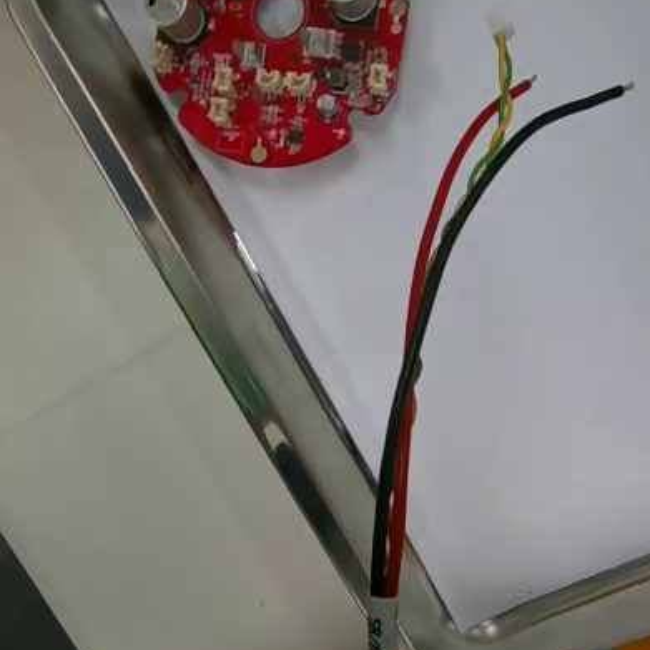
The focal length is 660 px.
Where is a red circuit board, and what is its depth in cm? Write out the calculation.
Position in the image: (280, 32)
Edge pixels: (205, 18), (399, 62)
Apparent size = √((399 - 205)² + (62 - 18)²) = 199 px
Real size ≈ 7.3 cm
Depth = focal length × real size / apparent size = 660 × 7.3 / 199 = 24.2 cm
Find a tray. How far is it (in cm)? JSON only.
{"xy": [225, 348], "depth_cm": 23.9}
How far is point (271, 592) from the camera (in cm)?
29.8
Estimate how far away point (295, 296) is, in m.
0.26
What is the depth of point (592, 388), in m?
0.25
